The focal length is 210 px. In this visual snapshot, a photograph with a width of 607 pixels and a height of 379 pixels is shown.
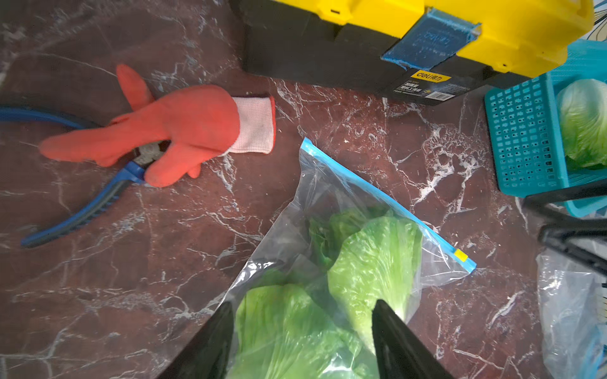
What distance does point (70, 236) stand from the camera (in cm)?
20.8

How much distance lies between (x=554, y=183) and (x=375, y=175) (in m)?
0.284

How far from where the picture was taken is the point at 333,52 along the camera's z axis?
0.716ft

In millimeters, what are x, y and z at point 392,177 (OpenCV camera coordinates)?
(145, -17, 342)

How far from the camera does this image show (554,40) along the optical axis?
209 mm

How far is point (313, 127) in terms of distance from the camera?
0.300 metres

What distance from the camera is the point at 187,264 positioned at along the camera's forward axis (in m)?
0.241

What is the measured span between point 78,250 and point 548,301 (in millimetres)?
820

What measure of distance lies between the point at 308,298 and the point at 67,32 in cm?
34.5

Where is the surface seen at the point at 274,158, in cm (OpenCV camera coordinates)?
(-3.7, -3.8, 28.0)

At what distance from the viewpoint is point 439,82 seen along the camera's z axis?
29.1cm

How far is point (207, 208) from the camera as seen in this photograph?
0.820ft

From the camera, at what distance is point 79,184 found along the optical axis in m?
0.211

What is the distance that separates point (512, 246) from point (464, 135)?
0.242 m

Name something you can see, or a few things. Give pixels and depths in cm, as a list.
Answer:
- red work glove (183, 124): 21.3 cm
- yellow slider (461, 255): 26.9 cm

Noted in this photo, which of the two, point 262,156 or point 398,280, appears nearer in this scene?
point 398,280

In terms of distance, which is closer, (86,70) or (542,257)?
(86,70)

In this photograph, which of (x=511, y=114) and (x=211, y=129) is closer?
(x=211, y=129)
